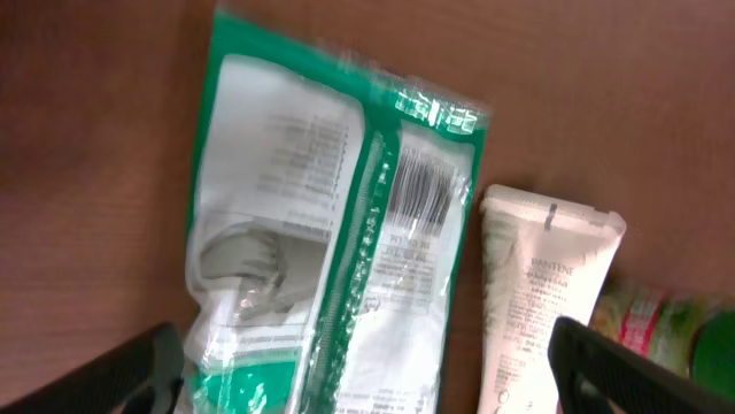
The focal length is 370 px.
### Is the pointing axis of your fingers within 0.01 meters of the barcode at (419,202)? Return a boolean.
False

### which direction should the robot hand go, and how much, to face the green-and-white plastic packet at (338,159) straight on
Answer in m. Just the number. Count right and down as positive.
-0.013, -0.020

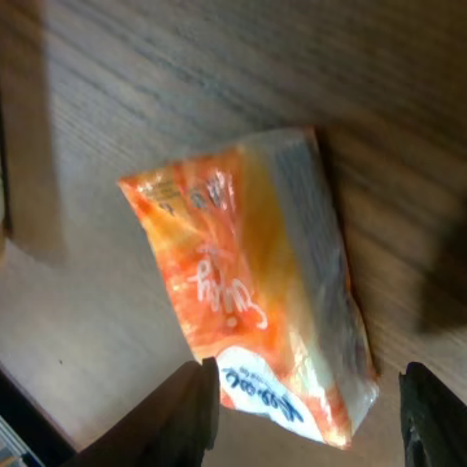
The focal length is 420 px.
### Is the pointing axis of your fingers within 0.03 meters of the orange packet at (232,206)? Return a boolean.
False

